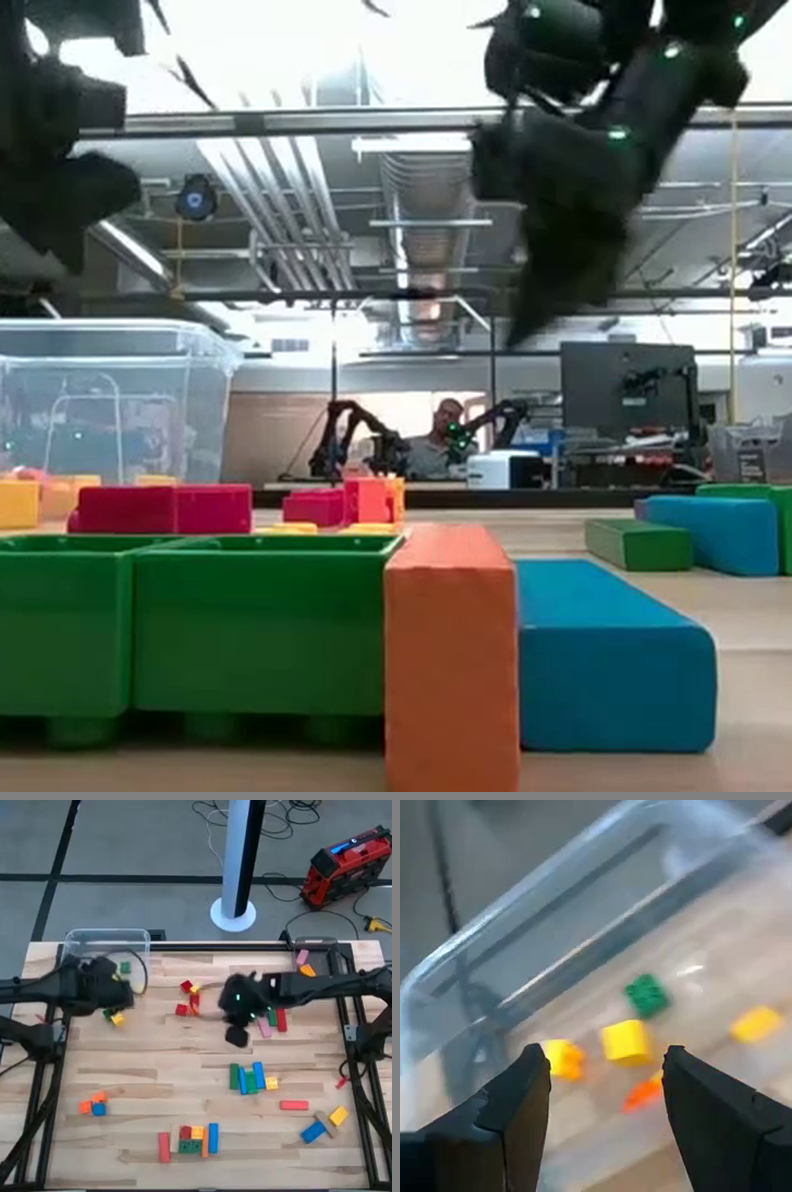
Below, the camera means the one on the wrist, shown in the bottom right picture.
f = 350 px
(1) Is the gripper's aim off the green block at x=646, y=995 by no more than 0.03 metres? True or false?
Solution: false
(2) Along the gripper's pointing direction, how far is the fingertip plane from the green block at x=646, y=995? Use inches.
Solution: 7.8 inches
